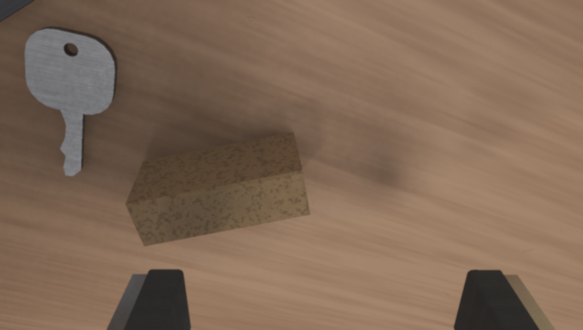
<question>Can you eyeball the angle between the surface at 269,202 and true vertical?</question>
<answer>Approx. 90°.</answer>
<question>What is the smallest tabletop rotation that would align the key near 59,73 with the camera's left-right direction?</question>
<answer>Approx. 75°.</answer>
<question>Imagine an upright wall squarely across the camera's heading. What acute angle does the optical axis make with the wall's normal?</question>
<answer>Approx. 59°.</answer>
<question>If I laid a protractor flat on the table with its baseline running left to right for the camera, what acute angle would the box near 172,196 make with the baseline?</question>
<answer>Approx. 9°.</answer>
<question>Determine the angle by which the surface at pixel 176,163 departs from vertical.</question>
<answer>Approx. 0°.</answer>
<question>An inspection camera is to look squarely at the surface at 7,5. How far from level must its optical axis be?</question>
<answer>Approx. 90°.</answer>
